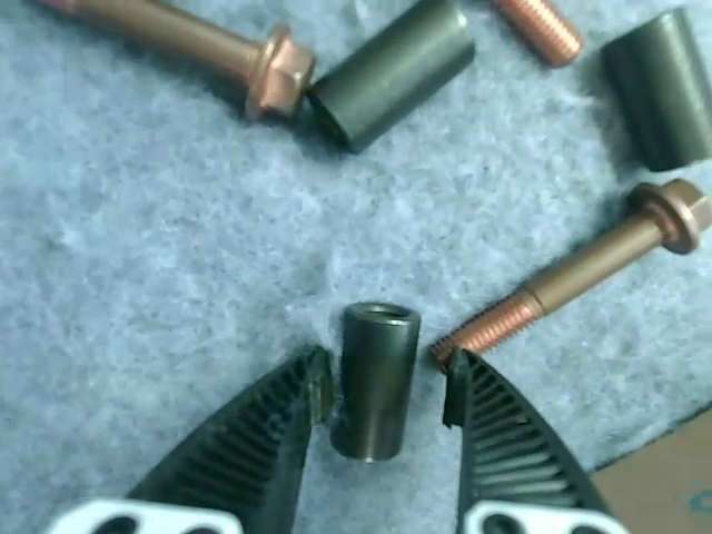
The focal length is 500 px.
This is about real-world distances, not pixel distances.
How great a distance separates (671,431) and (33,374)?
0.541 feet

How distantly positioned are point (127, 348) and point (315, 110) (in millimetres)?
69

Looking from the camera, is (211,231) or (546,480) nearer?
(546,480)

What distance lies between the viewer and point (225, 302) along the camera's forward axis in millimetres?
118

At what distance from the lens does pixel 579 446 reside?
140mm

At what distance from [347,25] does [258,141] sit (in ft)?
0.108

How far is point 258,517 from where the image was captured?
0.077 metres

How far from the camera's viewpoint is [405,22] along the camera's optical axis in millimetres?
104

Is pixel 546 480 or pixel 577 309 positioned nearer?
pixel 546 480

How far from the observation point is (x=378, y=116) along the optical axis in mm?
105

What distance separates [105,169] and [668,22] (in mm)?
127

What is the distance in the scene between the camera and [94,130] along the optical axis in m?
0.109

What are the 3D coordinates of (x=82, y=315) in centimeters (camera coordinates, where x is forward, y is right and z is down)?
(11.4, -6.5, 1.1)

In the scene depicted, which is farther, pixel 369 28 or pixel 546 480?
pixel 369 28

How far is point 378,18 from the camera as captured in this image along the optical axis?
11.4 cm

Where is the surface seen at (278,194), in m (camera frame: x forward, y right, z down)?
(0.116, -0.021, -0.017)

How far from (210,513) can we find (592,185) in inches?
4.42

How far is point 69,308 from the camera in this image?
114 mm

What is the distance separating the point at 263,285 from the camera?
0.119m

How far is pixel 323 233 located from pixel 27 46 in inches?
2.88

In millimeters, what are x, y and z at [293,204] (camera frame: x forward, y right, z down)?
(117, -18, -15)
